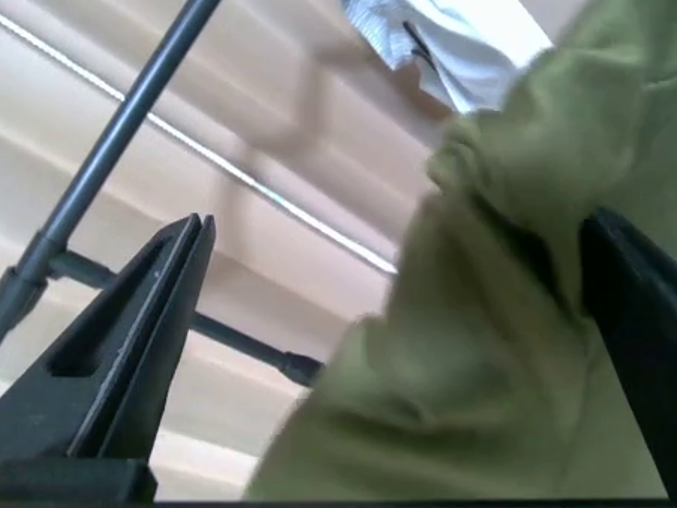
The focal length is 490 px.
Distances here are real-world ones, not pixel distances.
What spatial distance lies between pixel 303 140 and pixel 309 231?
138 millimetres

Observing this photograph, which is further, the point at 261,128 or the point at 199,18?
the point at 261,128

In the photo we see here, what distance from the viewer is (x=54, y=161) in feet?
1.98

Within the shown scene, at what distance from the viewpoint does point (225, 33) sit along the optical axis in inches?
25.34

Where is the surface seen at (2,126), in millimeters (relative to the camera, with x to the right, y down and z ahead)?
(-387, -147, 570)

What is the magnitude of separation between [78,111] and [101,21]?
108 millimetres

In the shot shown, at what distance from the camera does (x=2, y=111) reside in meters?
0.56

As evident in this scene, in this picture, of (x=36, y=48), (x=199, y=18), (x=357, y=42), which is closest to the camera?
(x=199, y=18)

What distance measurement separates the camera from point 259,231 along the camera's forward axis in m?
0.74

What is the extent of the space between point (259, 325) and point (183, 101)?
35.5cm

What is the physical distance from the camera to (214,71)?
2.131ft

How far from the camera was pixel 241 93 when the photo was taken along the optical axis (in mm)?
673

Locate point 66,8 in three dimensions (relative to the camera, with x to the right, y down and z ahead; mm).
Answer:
(-307, -278, 556)

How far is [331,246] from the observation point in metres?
0.79

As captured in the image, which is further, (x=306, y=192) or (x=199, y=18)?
(x=306, y=192)

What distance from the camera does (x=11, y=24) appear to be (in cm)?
53.4

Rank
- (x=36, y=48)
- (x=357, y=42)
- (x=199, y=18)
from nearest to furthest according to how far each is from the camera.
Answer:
(x=199, y=18)
(x=36, y=48)
(x=357, y=42)

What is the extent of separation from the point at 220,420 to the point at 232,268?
0.865 feet

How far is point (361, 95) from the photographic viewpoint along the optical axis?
2.422ft

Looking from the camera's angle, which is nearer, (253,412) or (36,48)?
(36,48)

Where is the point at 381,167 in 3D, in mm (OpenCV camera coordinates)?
(72, -146, 821)

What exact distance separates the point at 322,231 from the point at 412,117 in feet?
0.77

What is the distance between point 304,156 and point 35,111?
13.49 inches
